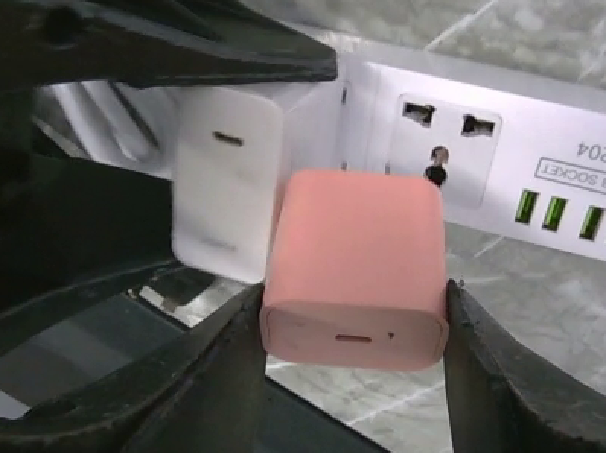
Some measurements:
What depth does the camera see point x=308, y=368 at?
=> 0.294 metres
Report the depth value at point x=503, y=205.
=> 0.194 metres
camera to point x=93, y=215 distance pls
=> 0.186 metres
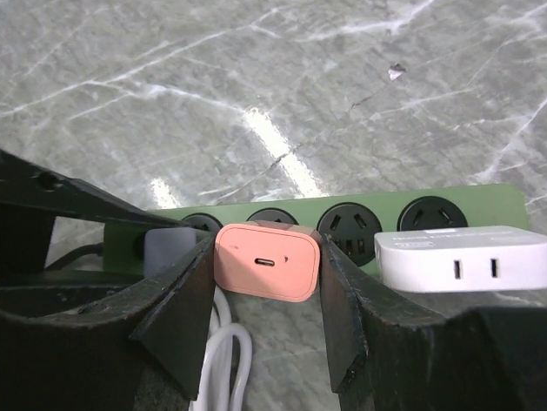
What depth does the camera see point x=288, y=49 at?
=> 0.263 metres
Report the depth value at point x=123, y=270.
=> 0.216 metres
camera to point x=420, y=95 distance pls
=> 0.234 metres
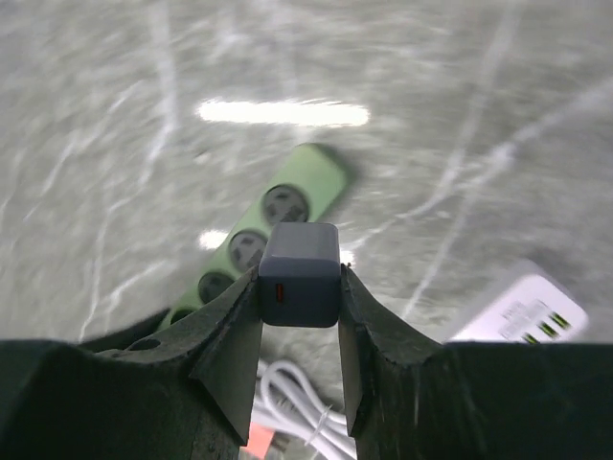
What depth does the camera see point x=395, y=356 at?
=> 0.063 metres
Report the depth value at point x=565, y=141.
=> 0.241 metres
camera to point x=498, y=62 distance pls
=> 0.242 metres
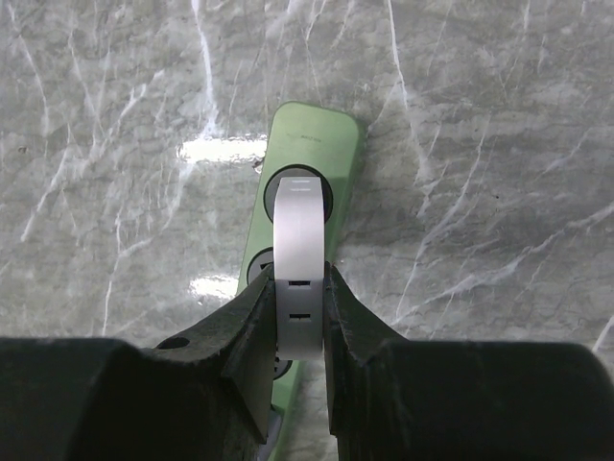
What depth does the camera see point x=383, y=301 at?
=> 0.226 metres
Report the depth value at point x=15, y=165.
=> 0.266 metres
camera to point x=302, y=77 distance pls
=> 0.213 metres
